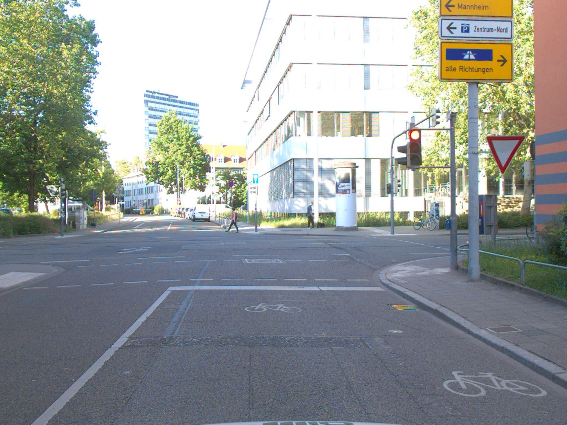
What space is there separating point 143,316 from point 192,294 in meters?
2.08

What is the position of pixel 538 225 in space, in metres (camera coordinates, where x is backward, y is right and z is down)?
(-11.90, 5.28, 0.24)

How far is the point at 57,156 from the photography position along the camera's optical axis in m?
40.7

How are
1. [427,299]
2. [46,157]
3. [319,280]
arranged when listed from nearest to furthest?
[427,299] → [319,280] → [46,157]

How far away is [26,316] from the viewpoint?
8.87 m

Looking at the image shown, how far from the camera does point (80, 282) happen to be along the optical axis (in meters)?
12.9

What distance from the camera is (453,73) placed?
36.6 feet

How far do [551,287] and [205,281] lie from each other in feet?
21.9

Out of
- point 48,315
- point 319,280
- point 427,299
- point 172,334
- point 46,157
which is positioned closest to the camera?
point 172,334

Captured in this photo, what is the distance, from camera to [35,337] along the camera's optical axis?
733 centimetres

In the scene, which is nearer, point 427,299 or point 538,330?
point 538,330

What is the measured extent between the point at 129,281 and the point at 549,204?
12.1 m

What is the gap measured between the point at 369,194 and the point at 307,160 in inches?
233

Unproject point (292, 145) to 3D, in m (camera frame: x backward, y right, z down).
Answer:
(-46.94, 0.78, -5.27)

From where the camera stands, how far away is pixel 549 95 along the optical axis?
16715 millimetres

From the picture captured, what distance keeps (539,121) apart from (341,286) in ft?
31.2

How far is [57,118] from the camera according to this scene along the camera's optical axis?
3911 centimetres

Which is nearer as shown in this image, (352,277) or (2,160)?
(352,277)

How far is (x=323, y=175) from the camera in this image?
47.5m

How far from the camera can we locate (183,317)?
816 centimetres

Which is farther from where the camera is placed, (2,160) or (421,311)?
(2,160)

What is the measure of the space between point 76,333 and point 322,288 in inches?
211

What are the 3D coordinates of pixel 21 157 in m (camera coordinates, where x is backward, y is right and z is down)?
(-49.25, -22.68, -4.50)
